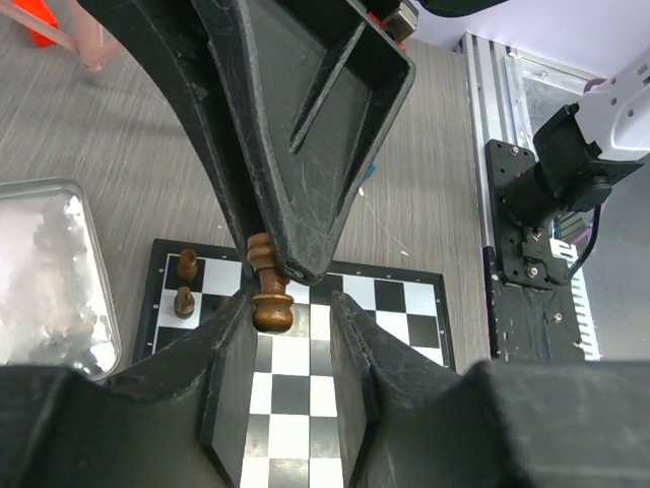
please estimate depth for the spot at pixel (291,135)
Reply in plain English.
The spot at pixel (291,135) sits 12.5 cm from the camera.

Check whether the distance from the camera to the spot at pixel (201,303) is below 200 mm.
No.

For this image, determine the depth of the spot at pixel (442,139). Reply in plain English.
The estimated depth of the spot at pixel (442,139) from the camera is 57.0 cm.

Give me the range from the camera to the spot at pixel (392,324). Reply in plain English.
Relative to the camera, the spot at pixel (392,324) sits at a depth of 41.3 cm.

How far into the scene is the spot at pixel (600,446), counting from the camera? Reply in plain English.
From the lens, the spot at pixel (600,446) is about 3.2 cm away.

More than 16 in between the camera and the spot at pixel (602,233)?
Yes.

